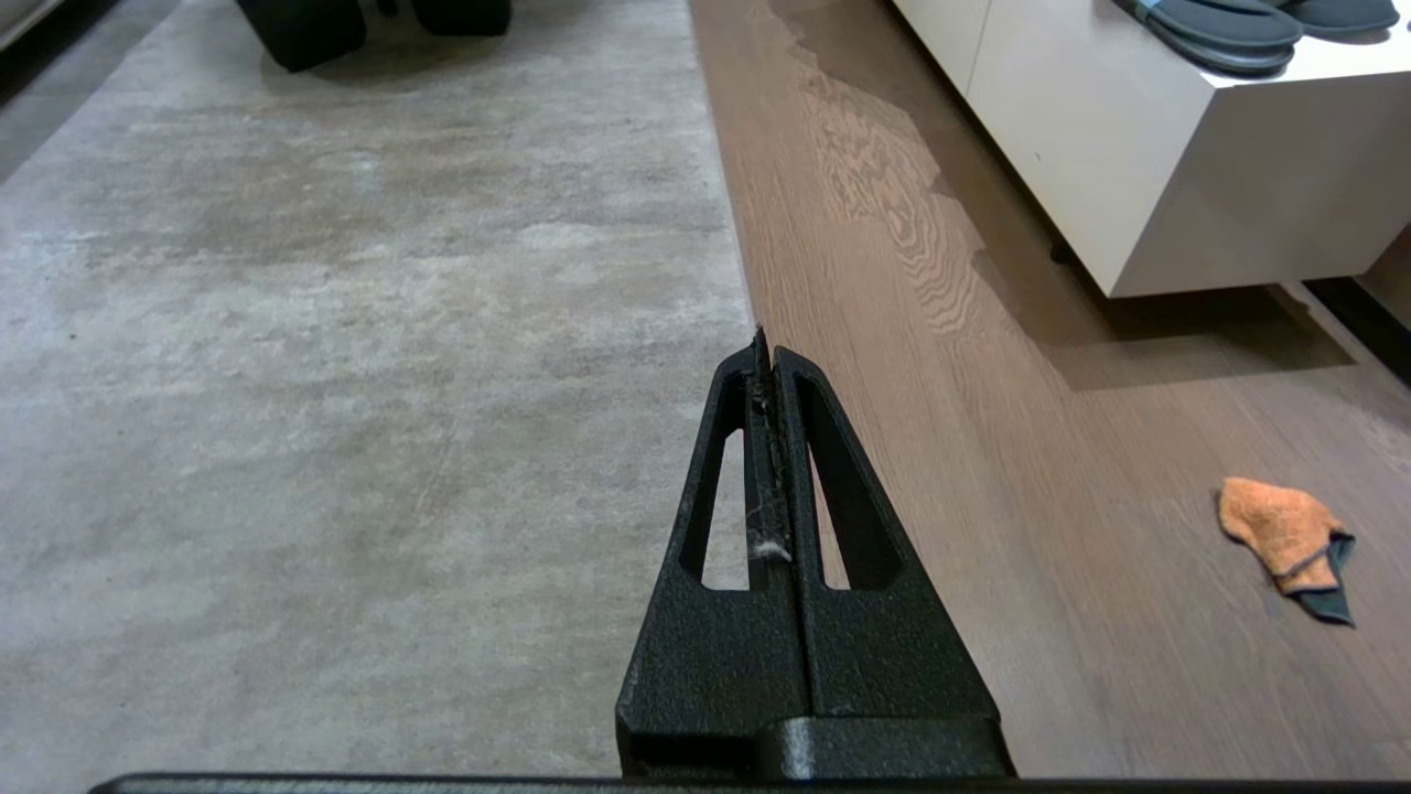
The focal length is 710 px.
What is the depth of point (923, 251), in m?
1.21
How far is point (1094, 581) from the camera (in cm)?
80.7
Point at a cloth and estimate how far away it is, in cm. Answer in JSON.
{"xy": [1285, 542], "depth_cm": 79.5}
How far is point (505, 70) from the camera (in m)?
1.68
